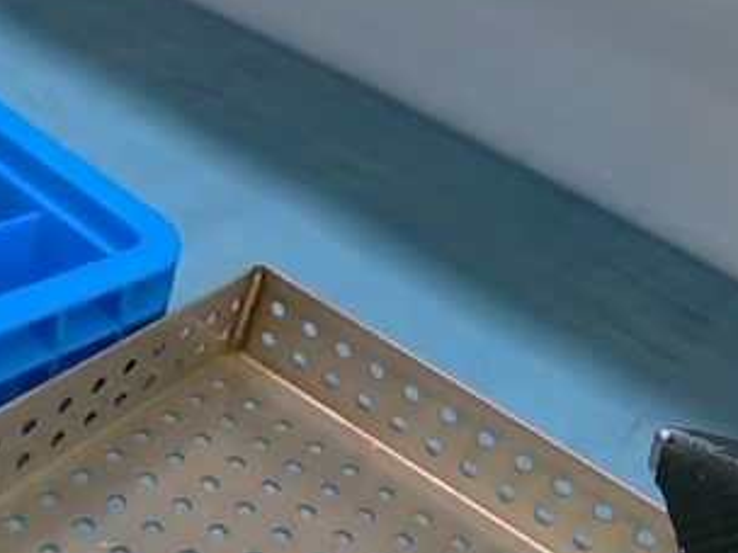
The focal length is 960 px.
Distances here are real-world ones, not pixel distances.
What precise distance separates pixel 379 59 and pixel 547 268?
0.186m

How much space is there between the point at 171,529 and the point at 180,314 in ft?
0.243

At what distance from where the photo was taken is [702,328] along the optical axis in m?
0.495

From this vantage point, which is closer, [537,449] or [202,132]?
[537,449]

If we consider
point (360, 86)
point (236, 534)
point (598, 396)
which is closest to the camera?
point (236, 534)

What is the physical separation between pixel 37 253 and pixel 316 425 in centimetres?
12.0

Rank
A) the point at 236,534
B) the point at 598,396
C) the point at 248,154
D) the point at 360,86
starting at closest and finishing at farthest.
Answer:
the point at 236,534 → the point at 598,396 → the point at 248,154 → the point at 360,86

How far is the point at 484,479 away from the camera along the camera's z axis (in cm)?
33.8

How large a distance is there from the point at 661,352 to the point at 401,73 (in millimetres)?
240

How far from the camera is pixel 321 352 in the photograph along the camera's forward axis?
0.357m

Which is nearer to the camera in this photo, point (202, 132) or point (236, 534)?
point (236, 534)

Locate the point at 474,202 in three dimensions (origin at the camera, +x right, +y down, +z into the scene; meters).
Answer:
(0.055, -0.039, 0.539)

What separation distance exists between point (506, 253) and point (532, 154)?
0.344 feet

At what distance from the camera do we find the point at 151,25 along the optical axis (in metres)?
0.616

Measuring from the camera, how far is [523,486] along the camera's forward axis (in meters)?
0.334

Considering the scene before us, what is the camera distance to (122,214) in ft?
1.055

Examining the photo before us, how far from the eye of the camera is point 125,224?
319mm

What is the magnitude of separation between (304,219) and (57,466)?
207 mm

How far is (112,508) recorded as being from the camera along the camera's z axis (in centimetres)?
28.4

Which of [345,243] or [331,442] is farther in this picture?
[345,243]

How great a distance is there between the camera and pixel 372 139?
569 millimetres

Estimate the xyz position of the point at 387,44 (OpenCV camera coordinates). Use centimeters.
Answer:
(0.9, -13.8, 60.0)

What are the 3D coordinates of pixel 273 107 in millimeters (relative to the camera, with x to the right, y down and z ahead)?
(-57, -97, 565)
